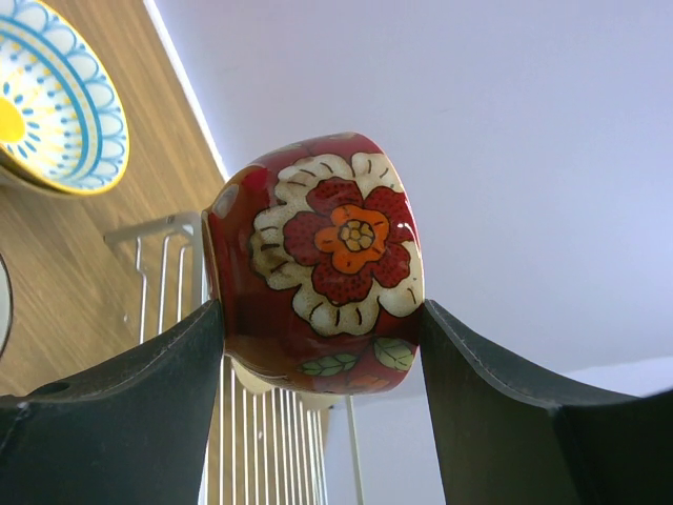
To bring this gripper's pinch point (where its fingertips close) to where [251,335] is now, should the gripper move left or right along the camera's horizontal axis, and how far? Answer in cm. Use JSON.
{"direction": "left", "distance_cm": 2.3}

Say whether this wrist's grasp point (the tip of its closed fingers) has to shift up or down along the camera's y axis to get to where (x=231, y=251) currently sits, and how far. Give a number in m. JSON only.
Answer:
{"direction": "up", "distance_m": 0.021}

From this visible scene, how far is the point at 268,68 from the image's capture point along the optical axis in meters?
0.553

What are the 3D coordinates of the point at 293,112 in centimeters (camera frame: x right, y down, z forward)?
(-6.4, -20.1, 58.0)

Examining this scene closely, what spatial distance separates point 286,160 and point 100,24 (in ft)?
1.275

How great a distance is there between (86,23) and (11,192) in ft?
0.694

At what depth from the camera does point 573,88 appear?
1.756 feet

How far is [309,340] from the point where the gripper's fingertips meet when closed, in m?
0.017

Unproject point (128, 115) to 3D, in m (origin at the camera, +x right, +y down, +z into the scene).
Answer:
(-0.216, -0.143, 0.420)

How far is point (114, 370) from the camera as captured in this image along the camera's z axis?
0.087 metres

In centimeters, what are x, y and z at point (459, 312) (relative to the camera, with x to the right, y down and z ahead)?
(21.3, 10.4, 73.5)

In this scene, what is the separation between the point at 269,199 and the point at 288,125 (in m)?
0.479

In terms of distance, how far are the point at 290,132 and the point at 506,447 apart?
1.886 feet

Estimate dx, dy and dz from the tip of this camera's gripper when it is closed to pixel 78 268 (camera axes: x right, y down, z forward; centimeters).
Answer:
(-19.6, -0.9, 16.8)

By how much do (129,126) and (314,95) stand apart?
250 millimetres

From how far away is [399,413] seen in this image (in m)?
0.824

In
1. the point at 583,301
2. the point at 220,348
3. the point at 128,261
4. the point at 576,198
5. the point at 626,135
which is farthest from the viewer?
the point at 583,301

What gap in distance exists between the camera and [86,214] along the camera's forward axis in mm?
337

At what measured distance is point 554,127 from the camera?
56.2 centimetres

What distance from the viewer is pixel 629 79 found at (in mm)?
524

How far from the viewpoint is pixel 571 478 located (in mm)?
54

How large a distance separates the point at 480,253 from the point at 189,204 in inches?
17.66

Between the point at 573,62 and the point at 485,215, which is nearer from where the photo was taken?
the point at 573,62

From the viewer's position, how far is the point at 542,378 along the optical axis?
77mm

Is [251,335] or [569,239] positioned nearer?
[251,335]

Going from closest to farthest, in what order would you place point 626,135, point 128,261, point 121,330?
point 121,330
point 128,261
point 626,135

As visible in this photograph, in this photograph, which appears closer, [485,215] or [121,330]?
[121,330]
